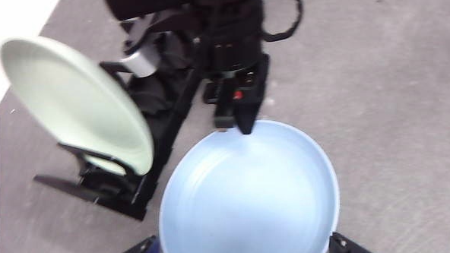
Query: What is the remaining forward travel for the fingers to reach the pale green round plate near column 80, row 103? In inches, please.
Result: 12.2 in
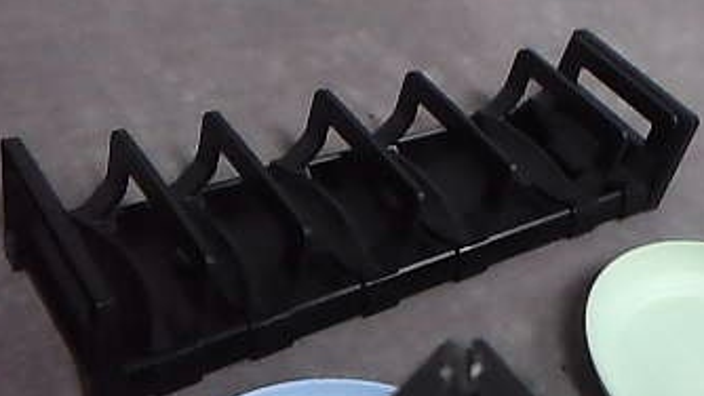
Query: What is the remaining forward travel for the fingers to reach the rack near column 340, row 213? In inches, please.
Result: 15.3 in
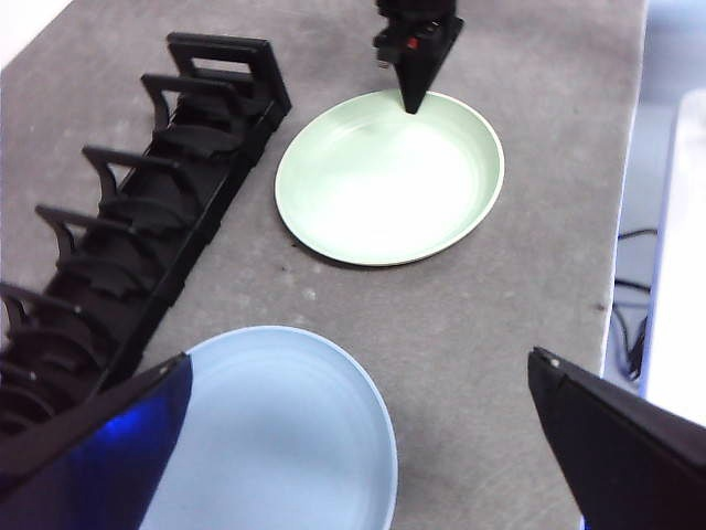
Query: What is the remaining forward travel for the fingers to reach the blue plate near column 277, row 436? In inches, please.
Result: 6.8 in
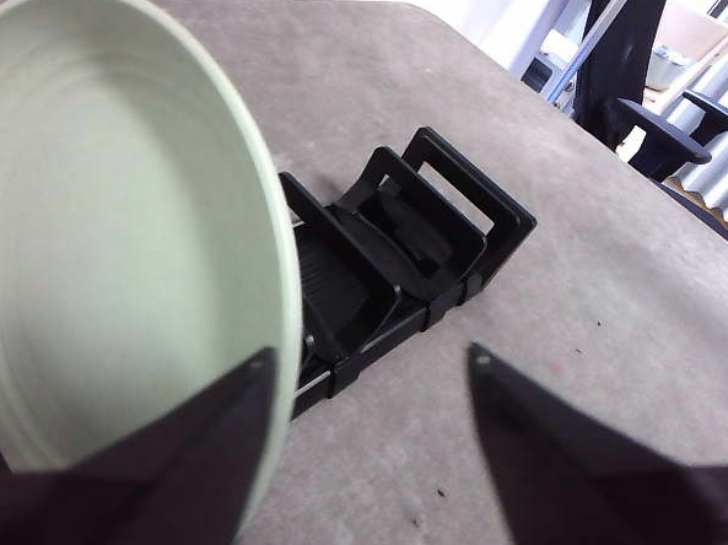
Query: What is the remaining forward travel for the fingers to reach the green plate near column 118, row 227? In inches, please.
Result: 3.0 in
